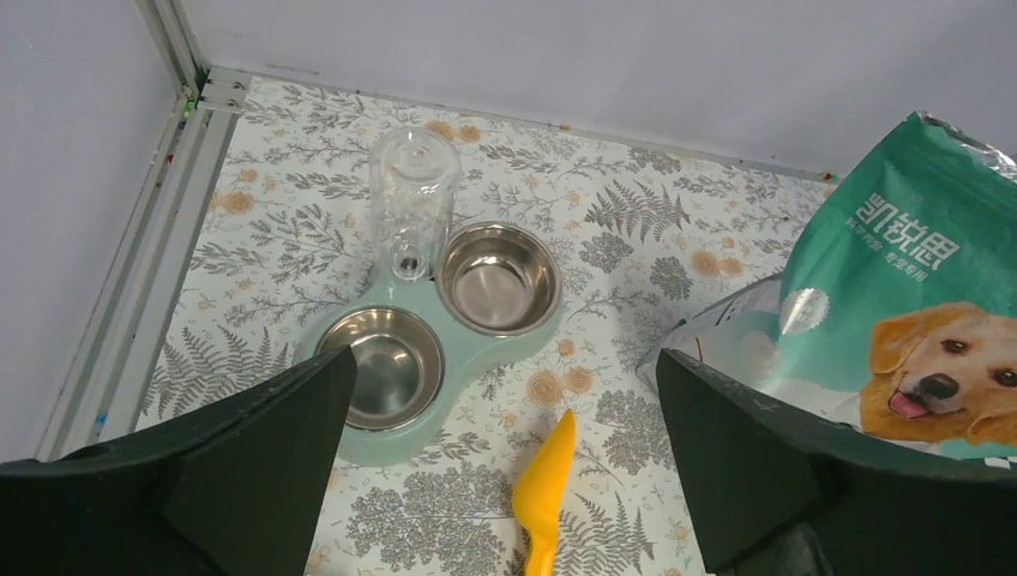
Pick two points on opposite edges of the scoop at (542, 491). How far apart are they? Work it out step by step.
True size ≈ 4.3 cm
Opposite edges: (515, 486), (563, 495)
Size in pixels = √((563 − 515)² + (495 − 486)²) = 49 px
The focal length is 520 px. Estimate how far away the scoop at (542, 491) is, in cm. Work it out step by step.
Depth = focal length × true size / size in pixels = 520 × 4.3 / 49 = 45.6 cm
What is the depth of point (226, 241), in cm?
54.4
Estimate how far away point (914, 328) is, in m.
0.351
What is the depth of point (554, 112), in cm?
71.8
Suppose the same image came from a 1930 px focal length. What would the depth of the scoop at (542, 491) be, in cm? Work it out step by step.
Depth = focal length × true size / size in pixels = 1930 × 4.3 / 49 = 169.4 cm
